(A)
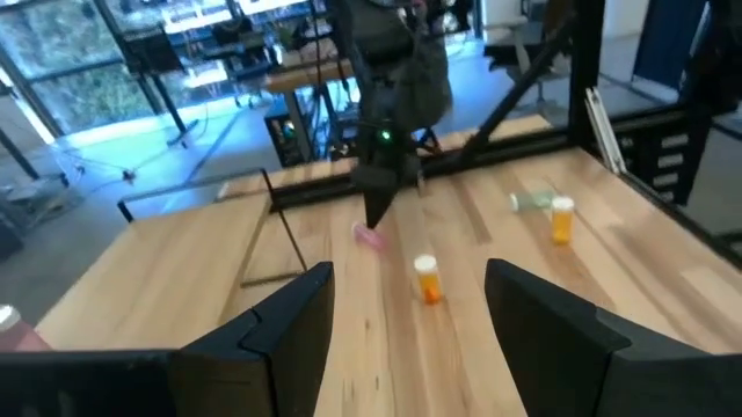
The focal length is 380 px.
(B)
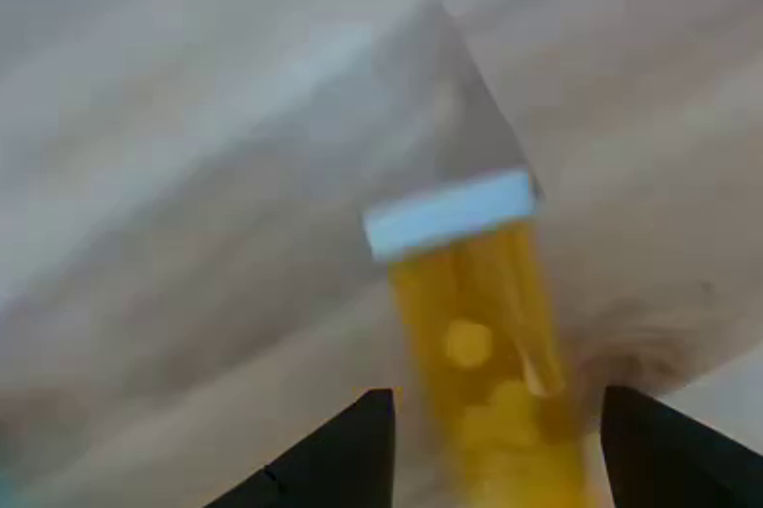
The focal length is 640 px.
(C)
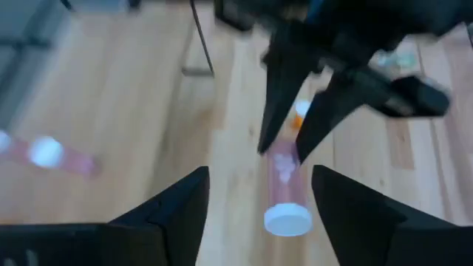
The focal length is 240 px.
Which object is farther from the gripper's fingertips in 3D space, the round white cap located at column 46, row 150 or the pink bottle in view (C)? the round white cap
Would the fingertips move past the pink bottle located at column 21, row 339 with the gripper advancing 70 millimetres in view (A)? no
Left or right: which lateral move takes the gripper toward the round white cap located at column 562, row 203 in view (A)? right
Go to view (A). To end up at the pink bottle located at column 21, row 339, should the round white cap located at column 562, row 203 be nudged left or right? left
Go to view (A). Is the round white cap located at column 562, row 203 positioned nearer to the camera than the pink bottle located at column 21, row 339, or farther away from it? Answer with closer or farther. farther
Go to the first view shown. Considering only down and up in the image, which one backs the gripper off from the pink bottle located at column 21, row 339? up
